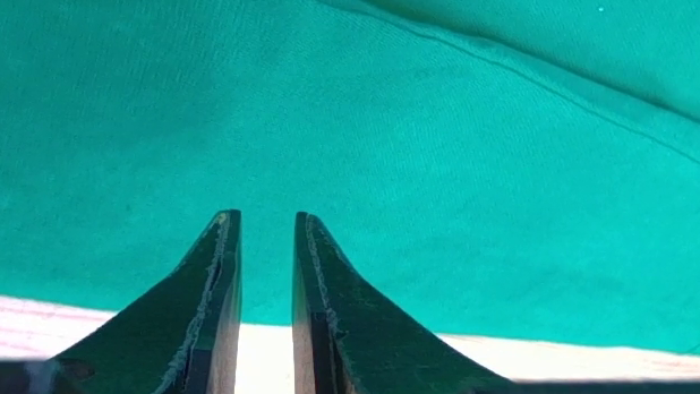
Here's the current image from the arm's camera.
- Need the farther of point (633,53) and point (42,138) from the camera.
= point (633,53)
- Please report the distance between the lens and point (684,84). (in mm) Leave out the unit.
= 273
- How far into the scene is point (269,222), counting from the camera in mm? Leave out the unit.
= 214
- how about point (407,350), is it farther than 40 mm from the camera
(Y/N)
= Y
